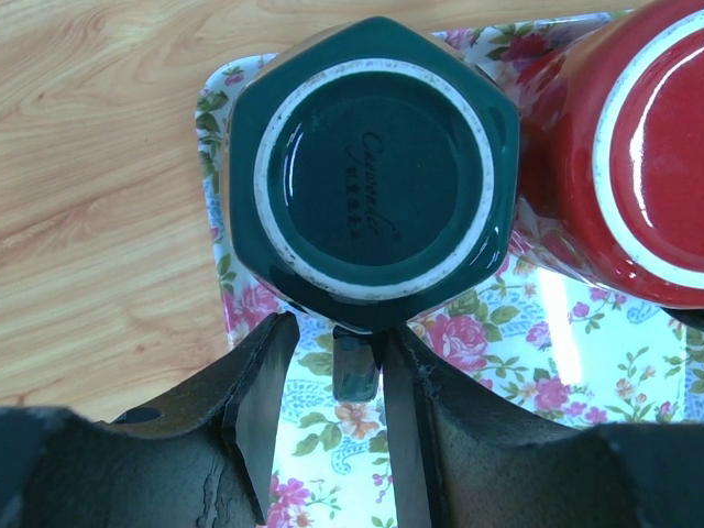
In this photo, is the gripper on the left or the right side of the red mug @ (657, 191)?
left
What horizontal direction, left or right, takes the red mug @ (657, 191) to the dark green mug @ (369, 167) in this picture?
left
